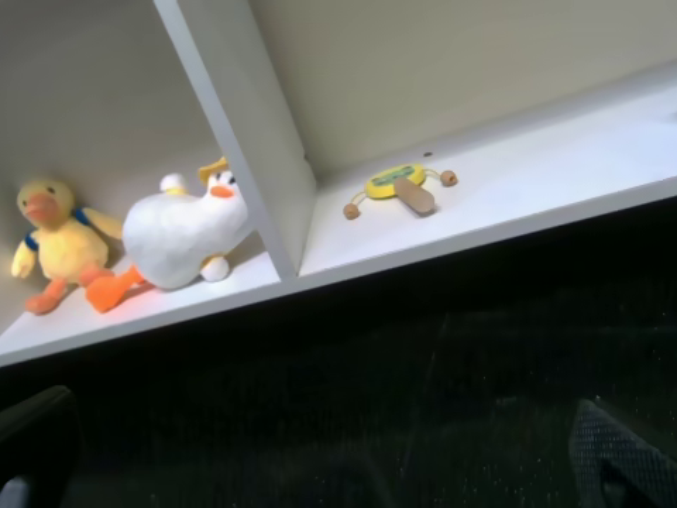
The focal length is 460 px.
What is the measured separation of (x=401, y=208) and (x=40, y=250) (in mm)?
352

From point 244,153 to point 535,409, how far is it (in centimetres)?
23.1

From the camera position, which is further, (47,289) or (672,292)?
(47,289)

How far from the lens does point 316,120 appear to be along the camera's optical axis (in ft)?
1.521

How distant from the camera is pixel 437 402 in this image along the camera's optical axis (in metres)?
0.304

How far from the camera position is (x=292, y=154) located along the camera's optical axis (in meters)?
0.400

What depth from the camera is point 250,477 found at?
29.9 centimetres

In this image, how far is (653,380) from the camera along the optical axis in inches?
10.70

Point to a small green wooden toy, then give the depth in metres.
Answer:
(399, 186), 0.368 metres

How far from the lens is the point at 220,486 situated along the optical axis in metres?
0.301

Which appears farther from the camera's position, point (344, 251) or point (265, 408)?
point (265, 408)

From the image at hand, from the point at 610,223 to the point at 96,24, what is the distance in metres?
0.471

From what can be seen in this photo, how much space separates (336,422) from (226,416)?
9.5cm

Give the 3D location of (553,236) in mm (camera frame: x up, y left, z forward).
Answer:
(15, -182, 410)

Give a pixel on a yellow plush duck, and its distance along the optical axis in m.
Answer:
(59,243), 0.429 m

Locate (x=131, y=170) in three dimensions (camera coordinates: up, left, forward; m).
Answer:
(0.085, 0.209, 0.451)

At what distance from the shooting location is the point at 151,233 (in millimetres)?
336

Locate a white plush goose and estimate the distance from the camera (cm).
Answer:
(178, 232), 33.5 cm

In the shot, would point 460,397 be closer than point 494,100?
Yes

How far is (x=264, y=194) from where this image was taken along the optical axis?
0.973 feet
